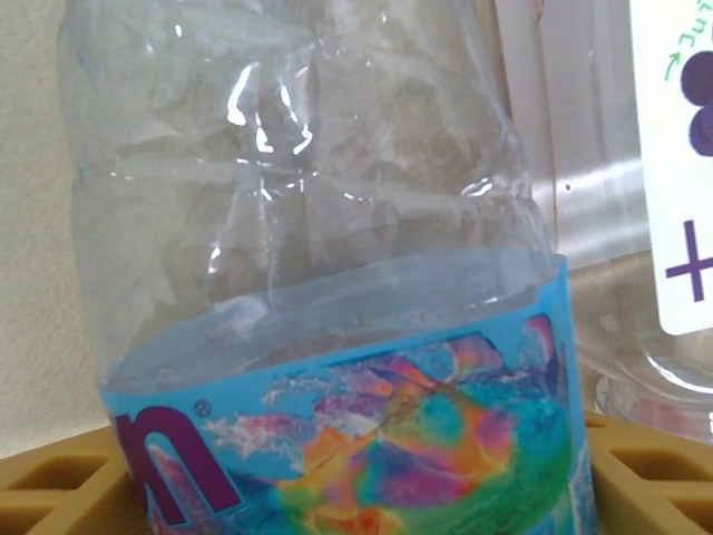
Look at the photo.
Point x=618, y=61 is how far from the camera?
10.6 centimeters
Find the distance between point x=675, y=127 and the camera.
6.8 centimeters
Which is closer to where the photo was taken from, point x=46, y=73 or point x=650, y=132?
Point x=650, y=132
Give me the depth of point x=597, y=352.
11.9 centimeters
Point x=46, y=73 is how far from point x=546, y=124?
11.4 centimeters
